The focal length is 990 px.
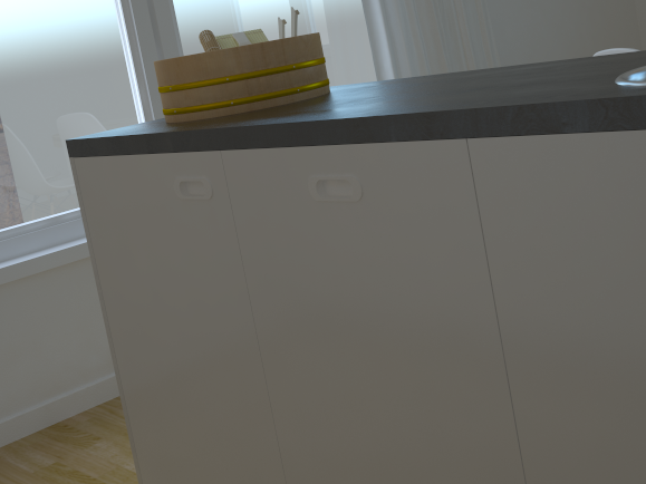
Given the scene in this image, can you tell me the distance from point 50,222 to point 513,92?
2319mm

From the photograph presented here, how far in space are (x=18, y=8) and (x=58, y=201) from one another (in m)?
0.66

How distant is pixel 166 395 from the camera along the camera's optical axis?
2.19 meters

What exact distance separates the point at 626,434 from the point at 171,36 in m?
2.74

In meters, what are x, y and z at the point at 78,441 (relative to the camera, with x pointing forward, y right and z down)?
(3.18, -0.73, 0.59)

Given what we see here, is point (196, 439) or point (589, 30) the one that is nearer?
point (196, 439)

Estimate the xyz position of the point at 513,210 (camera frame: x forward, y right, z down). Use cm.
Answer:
(130, 25, -4)

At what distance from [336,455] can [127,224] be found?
2.27 feet

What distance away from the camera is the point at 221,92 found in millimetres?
2064

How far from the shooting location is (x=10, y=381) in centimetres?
328

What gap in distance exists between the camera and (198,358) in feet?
6.72

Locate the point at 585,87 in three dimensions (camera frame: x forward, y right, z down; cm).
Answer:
(129, 35, -21)

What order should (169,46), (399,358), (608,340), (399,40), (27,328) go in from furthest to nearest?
1. (399,40)
2. (169,46)
3. (27,328)
4. (399,358)
5. (608,340)

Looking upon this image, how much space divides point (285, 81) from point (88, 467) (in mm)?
1417

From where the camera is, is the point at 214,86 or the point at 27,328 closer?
the point at 214,86

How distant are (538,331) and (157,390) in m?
1.12

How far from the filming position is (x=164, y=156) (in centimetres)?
194

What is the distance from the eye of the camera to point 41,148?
3390mm

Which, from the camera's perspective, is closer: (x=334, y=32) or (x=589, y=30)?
(x=334, y=32)

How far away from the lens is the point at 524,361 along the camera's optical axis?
1362mm

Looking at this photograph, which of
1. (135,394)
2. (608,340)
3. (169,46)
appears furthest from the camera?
(169,46)

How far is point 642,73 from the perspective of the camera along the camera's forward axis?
1.37 metres

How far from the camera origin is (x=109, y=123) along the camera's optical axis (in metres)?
3.54
